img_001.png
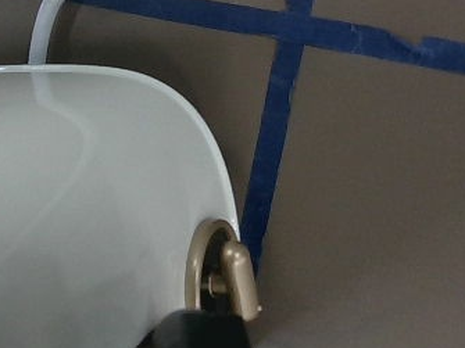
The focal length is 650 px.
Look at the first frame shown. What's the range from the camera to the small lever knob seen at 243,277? 20.2 centimeters
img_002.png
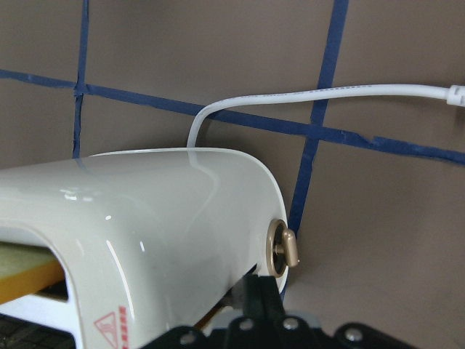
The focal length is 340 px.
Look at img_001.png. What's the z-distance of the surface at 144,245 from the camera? 17.4 centimeters
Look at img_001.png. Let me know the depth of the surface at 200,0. 23.2 centimeters
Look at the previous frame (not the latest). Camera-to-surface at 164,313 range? 18.0 centimeters
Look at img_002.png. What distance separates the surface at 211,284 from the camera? 15.7 centimeters
